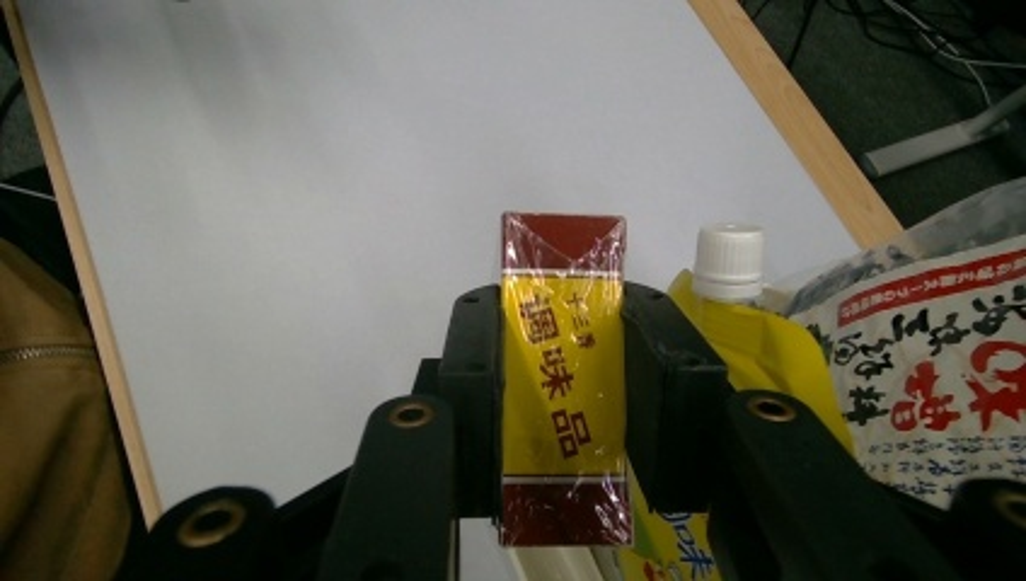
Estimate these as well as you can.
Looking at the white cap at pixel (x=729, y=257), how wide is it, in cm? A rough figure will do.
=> In reality, the white cap at pixel (x=729, y=257) is 2 cm wide.
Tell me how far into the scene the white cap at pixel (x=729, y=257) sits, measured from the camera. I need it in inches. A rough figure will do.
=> The range from the camera to the white cap at pixel (x=729, y=257) is 6 in.
